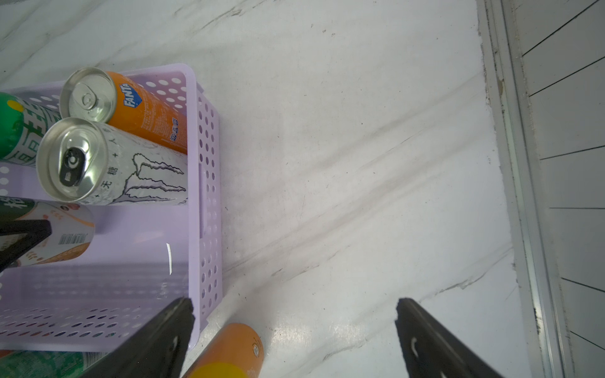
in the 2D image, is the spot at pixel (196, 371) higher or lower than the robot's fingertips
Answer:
Lower
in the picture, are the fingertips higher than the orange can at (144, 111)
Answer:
No
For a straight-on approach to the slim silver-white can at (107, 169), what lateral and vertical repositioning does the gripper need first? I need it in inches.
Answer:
Left by 5.0 inches; up by 1.4 inches
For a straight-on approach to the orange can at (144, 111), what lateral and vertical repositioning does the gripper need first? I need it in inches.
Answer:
Left by 5.7 inches; up by 2.3 inches
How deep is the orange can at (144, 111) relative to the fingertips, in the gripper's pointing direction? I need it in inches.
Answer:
About 5.8 inches
